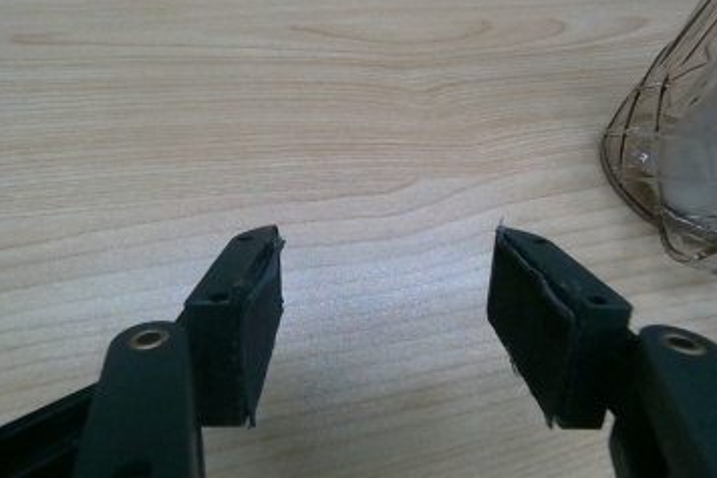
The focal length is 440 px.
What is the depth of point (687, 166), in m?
0.141
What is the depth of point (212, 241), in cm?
14.2
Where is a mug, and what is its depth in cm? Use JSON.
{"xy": [703, 146], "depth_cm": 13.5}
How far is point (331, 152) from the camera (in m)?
0.166
